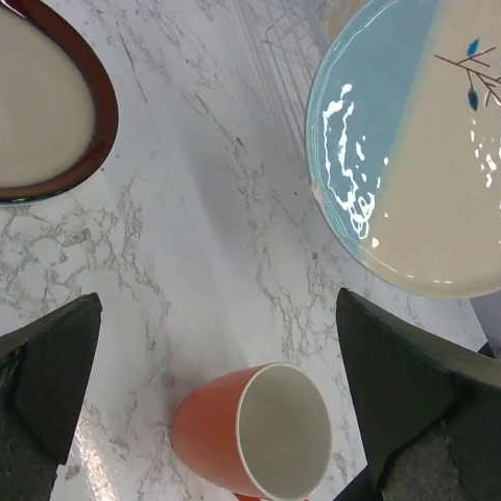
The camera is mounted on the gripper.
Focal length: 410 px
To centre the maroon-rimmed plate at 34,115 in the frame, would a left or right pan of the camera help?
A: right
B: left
B
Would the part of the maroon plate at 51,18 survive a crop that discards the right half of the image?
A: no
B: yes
B
